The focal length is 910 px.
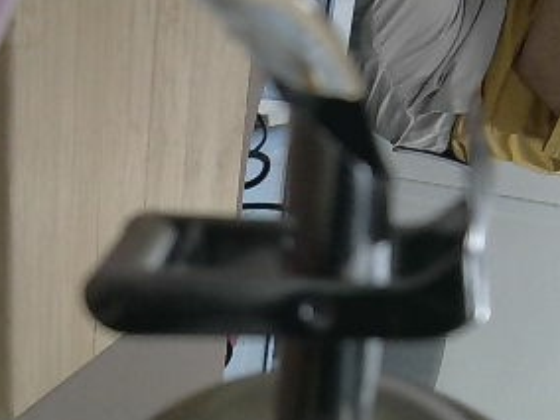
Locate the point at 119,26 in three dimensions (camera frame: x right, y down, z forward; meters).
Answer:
(-0.063, -0.071, 0.361)

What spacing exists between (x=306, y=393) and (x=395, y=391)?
0.046m

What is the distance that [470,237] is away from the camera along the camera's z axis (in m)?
0.147

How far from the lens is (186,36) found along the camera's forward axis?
426 mm

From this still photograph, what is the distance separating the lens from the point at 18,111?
0.997 feet

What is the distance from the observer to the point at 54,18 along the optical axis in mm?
315

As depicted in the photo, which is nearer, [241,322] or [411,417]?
[241,322]

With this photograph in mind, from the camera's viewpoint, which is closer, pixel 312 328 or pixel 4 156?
pixel 312 328

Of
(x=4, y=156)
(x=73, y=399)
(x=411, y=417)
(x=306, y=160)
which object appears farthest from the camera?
(x=73, y=399)

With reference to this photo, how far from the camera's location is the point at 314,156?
0.142m

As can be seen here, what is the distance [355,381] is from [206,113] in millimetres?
323

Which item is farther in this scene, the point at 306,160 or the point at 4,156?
the point at 4,156

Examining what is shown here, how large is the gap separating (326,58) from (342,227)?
0.026 meters

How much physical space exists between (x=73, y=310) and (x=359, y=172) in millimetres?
247

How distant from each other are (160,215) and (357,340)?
0.152 ft

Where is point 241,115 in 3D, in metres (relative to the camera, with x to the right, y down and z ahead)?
(-0.022, -0.053, 0.519)

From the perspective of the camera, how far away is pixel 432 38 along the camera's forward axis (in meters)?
1.389

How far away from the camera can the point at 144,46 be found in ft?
1.264

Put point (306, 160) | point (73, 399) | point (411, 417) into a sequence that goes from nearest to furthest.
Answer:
point (306, 160)
point (411, 417)
point (73, 399)

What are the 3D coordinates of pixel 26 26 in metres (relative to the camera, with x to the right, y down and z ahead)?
(-0.083, -0.060, 0.300)

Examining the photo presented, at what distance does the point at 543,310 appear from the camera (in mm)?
2457

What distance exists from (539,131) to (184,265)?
4.539 feet

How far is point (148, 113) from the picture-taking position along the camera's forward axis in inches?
15.79
